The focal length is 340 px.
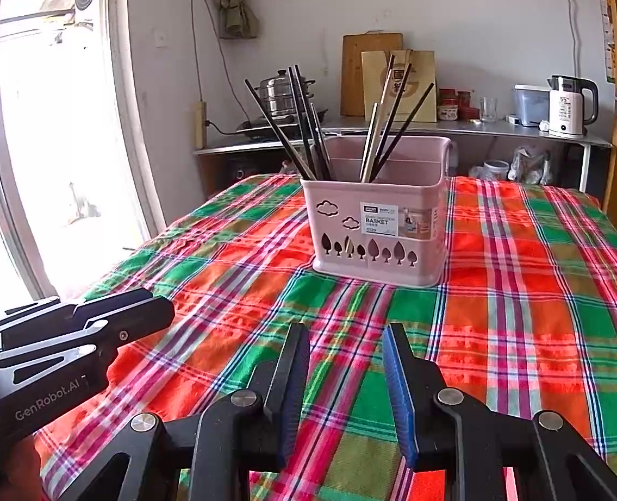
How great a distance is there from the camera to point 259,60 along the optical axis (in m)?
1.676

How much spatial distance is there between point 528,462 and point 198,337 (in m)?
0.306

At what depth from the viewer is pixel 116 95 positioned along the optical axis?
116.3 centimetres

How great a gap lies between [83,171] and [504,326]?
392.5cm

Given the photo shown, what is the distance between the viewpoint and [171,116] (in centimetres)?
137.3

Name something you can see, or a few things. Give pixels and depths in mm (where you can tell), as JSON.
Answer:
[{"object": "pink utensil basket", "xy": [379, 233], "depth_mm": 331}, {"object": "plaid-covered table", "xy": [563, 320], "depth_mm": 237}, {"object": "bright window", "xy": [36, 102]}]

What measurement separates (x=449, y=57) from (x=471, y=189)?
1174 mm

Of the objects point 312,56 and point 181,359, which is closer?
point 181,359

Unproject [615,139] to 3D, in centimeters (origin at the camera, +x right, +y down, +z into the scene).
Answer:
(115.7, -43.5, 81.7)

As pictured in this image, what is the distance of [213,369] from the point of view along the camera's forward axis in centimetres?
27.3

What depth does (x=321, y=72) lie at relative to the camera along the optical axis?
1.596 metres

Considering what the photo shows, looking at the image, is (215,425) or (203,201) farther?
(203,201)

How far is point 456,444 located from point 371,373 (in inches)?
7.71

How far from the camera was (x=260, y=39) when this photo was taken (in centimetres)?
161.1

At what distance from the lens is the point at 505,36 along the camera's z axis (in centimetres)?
114.0

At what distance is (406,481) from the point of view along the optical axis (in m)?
0.162

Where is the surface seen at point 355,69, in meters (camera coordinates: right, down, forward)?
(0.217, -0.905, 1.487)

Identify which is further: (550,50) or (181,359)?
(550,50)
